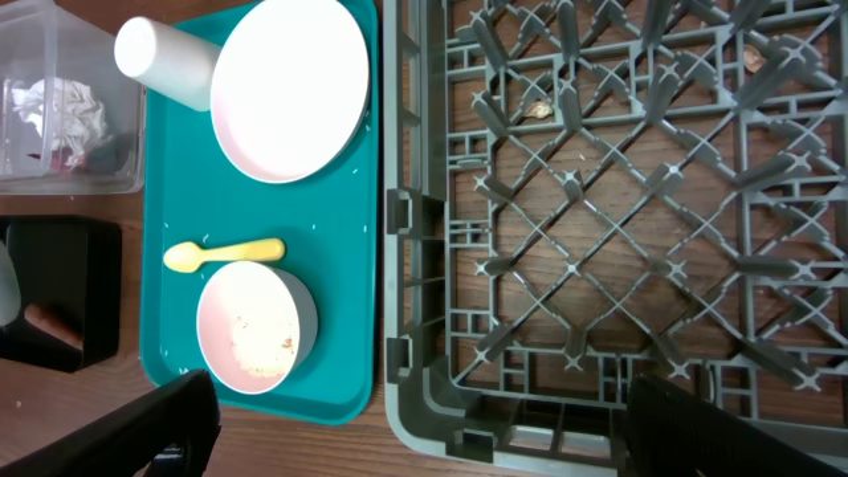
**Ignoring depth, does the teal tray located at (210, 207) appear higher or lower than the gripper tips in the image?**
higher

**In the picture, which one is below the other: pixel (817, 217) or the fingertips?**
the fingertips

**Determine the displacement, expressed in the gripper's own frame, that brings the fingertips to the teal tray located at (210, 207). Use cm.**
left: 23.2 centimeters; down: 9.4 centimeters; forward: 36.6 centimeters

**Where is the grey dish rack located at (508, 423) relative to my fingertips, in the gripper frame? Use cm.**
right: 5.8 centimeters; down: 16.1 centimeters; forward: 13.7 centimeters

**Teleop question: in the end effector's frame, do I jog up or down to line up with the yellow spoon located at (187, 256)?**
down

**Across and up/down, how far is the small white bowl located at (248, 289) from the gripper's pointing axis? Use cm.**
left: 16.6 centimeters; down: 14.6 centimeters

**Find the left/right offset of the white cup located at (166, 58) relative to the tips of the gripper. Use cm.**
left: 24.0 centimeters

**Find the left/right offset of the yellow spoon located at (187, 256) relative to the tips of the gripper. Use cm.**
left: 25.2 centimeters

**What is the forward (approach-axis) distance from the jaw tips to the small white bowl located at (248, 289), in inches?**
about 11.0 inches

